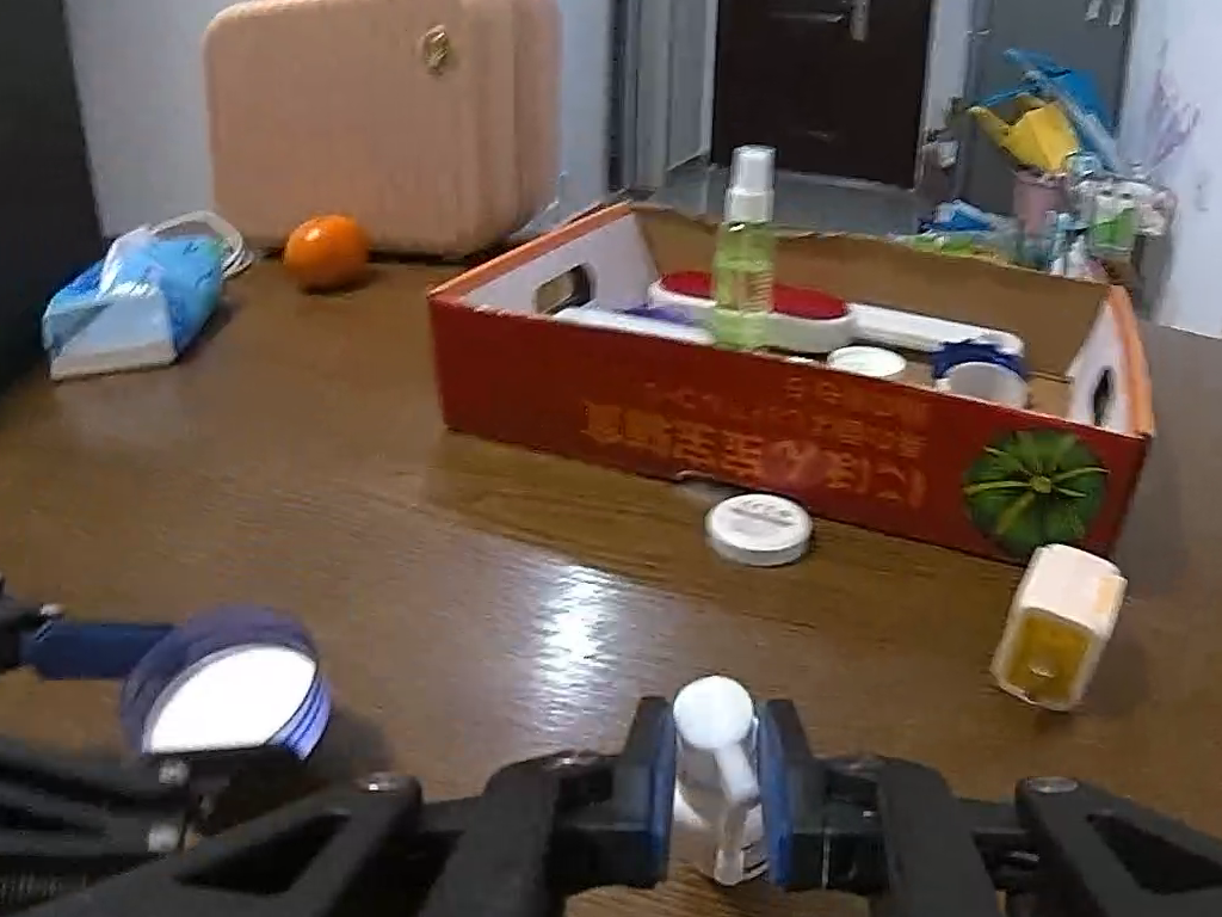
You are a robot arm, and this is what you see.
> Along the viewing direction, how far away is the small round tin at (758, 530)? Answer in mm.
347 millimetres
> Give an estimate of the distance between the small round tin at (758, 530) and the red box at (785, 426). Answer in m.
0.043 metres
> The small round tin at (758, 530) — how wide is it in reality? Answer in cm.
4.2 centimetres
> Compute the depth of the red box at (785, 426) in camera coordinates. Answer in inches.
13.9 inches
